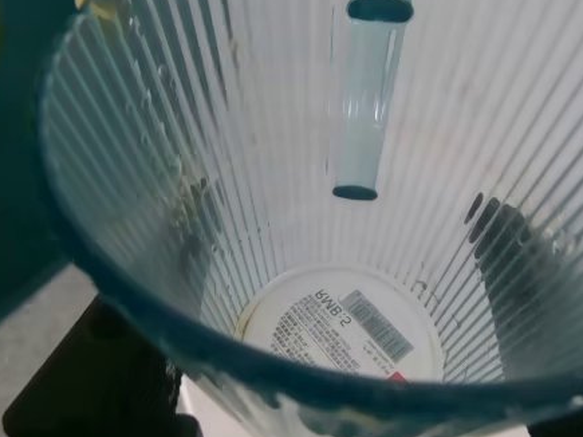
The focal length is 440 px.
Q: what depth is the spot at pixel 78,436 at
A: Roughly 6.3 cm
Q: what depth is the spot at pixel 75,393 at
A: Roughly 6.8 cm
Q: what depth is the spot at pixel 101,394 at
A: Roughly 6.7 cm
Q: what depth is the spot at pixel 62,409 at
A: Roughly 6.5 cm
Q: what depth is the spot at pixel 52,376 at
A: Roughly 7.1 cm
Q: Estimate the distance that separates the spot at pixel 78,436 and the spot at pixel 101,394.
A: Roughly 0.6 cm
